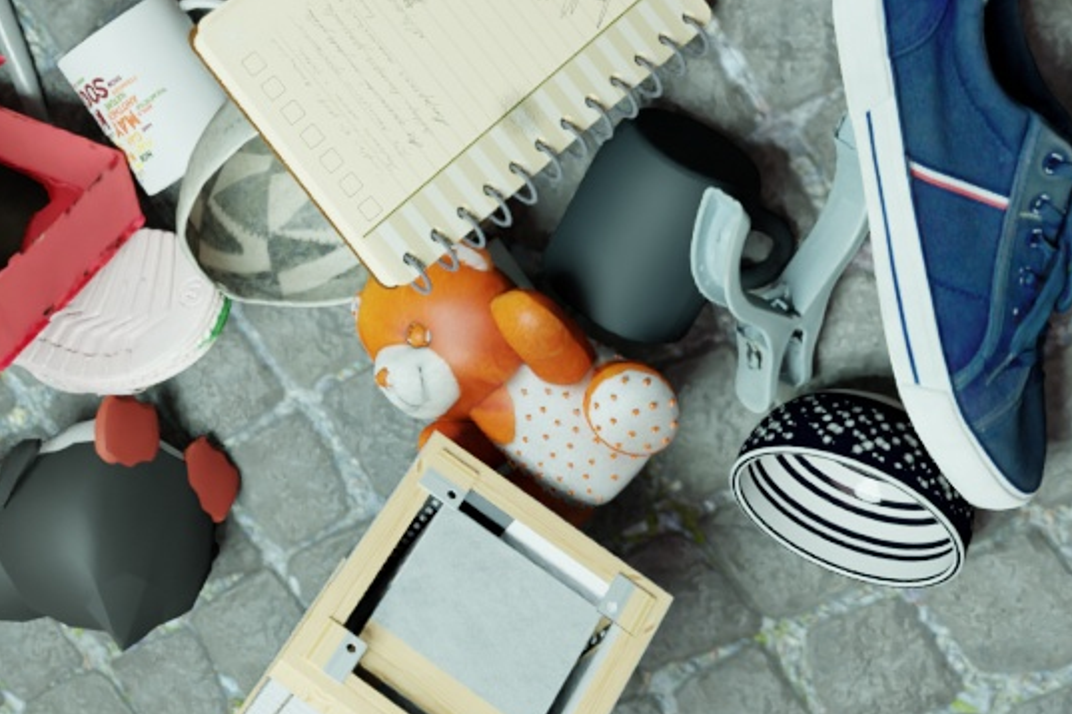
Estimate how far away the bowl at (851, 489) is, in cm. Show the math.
Opposite edges: (733, 496), (963, 498)
True size: about 11.8 cm
Size in pixels = sqrt((963 - 733)^2 + (498 - 496)^2) = 230 px
Focal length: about 1830 px
Depth = focal length * true size / size in pixels = 1830 * 11.8 / 230 = 93.9 cm
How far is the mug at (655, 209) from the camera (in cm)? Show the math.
Opposite edges: (746, 151), (578, 320)
True size: about 12.2 cm
Size in pixels = sqrt((746 - 578)^2 + (320 - 151)^2) = 238 px
Depth = focal length * true size / size in pixels = 1830 * 12.2 / 238 = 93.8 cm
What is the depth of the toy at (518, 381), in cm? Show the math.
Opposite edges: (365, 284), (637, 477)
True size: about 17.1 cm
Size in pixels = sqrt((637 - 365)^2 + (477 - 284)^2) = 334 px
Depth = focal length * true size / size in pixels = 1830 * 17.1 / 334 = 93.7 cm
